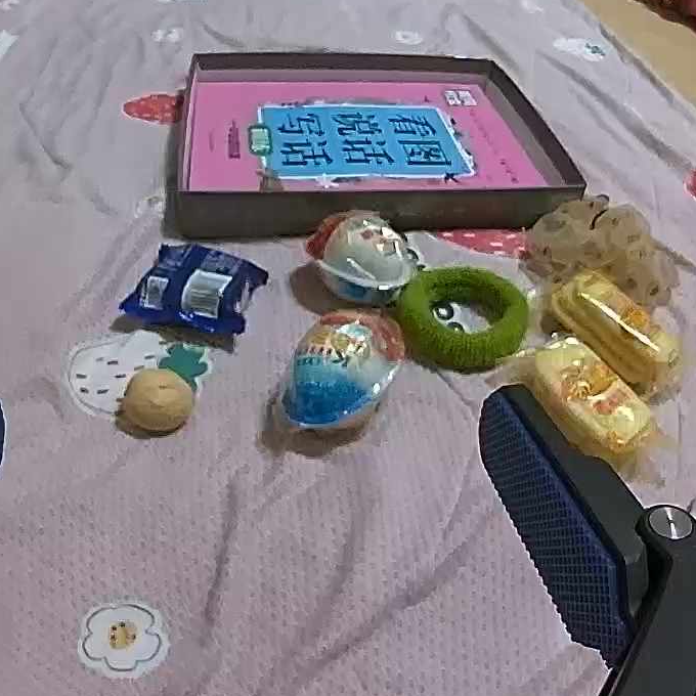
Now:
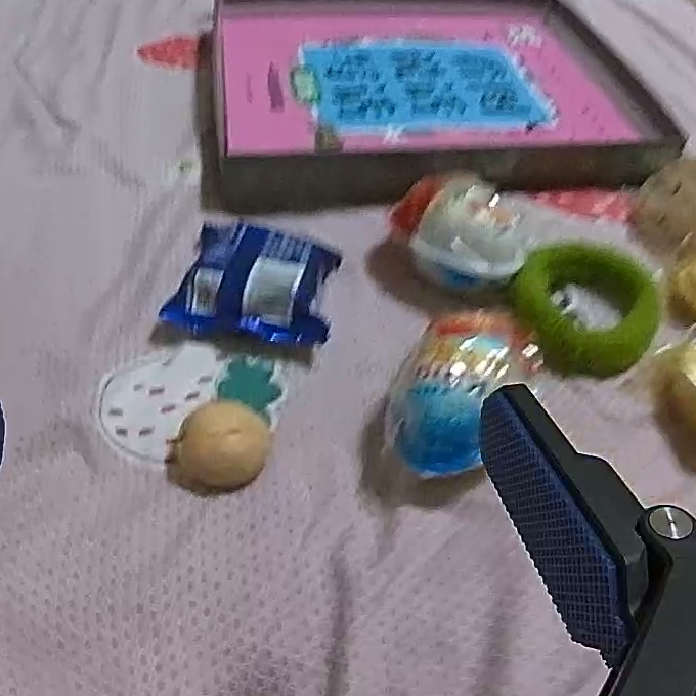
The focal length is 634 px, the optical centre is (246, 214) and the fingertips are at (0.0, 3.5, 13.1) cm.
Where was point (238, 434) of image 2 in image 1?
[166, 389]
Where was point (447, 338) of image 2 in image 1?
[324, 327]
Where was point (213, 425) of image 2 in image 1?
[148, 382]
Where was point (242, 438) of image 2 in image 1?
[169, 392]
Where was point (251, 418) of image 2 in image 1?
[180, 383]
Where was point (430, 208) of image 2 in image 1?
[333, 236]
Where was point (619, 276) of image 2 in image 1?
[497, 296]
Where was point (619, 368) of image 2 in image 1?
[484, 365]
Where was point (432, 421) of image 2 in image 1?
[306, 384]
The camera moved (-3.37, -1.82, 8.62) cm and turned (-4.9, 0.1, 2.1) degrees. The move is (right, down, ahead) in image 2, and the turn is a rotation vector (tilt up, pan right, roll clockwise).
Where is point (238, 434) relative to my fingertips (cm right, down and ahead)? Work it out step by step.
Match in image 1: (166, 389)
Lens distortion: small
With the camera's turn undone = (166, 389) rotated by (4.9, -0.1, -2.1) degrees = (172, 335)
Disparity in y = 335 − 434 = -99 px
Pixels from centre = 335 − 214 = 121 px
Depth = (focal length × move down − pixels from centre × move ahead) ÷ disparity = (634 × (-1.82) − 121 × 8.62) ÷ (-99) = (-1153.88 − 1043.02) ÷ (-99) = -2196.9 ÷ (-99) = 22.2 cm
Right of the camera ≈ -0.3 cm
Down from the camera ≈ 8.0 cm
From the fingertips = (right, down, depth) − fingertips = (-0.3, 8.0, 22.2) − (0.0, 3.5, 13.1) = (-0.3, 4.5, 9.1) cm
Would closing now pinch that exact spot? no
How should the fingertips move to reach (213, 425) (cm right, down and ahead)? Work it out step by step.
Match in image 1: (148, 382)
Lens distortion: small
With the camera's turn undone = (148, 382) rotated by (4.9, -0.1, -2.1) degrees = (154, 329)
Disparity in y = 329 − 425 = -96 px
Pixels from centre = 329 − 214 = 115 px
Depth = (focal length × move down − pixels from centre × move ahead) ÷ disparity = (634 × (-1.82) − 115 × 8.62) ÷ (-96) = (-1153.88 − 991.3) ÷ (-96) = -2145.18 ÷ (-96) = 22.3 cm
Right of the camera ≈ -1.2 cm
Down from the camera ≈ 7.7 cm
From the fingertips = (right, down, depth) − fingertips = (-1.2, 7.7, 22.3) − (0.0, 3.5, 13.1) = (-1.2, 4.2, 9.2) cm
Would closing now pinch that exact spot? no
